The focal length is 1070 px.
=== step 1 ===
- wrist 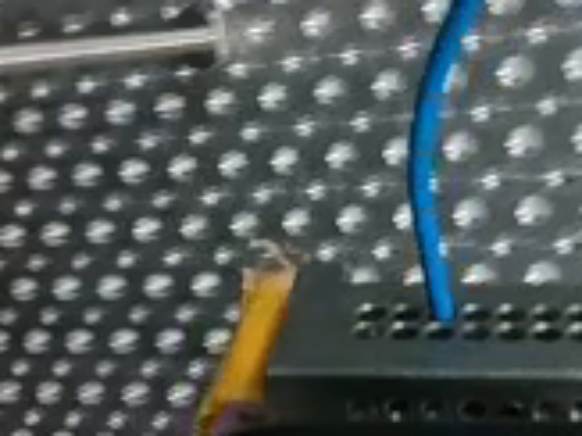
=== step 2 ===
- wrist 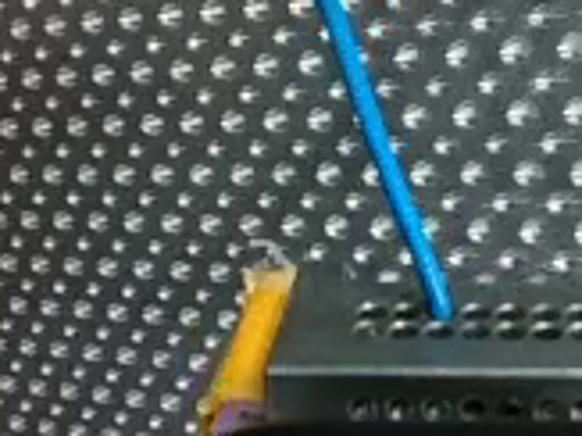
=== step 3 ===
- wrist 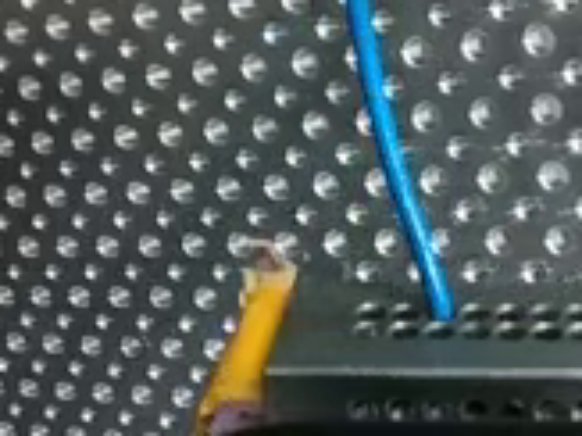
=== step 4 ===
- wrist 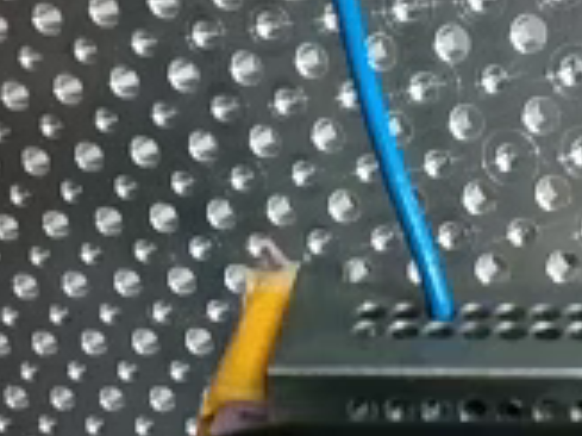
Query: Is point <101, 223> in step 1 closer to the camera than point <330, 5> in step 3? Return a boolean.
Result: False
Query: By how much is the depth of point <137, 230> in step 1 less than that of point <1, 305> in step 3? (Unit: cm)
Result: 8.2 centimeters.
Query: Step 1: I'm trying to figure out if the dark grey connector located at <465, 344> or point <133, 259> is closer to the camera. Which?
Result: The dark grey connector located at <465, 344>.
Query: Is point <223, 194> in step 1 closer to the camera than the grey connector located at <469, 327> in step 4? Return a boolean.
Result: False
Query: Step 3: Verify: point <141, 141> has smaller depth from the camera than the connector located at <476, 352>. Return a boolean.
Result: False
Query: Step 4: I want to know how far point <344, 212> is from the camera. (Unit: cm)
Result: 29.7 centimeters.
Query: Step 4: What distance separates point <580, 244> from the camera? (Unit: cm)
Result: 26.3 centimeters.
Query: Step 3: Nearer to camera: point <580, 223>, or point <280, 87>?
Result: Point <580, 223>.
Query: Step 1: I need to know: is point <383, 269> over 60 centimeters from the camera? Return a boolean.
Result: False
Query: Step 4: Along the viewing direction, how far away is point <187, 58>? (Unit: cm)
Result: 30.2 centimeters.
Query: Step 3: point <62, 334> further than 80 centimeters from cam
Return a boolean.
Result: False
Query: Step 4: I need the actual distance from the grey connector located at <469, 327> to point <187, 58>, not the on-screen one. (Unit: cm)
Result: 20.5 centimeters.
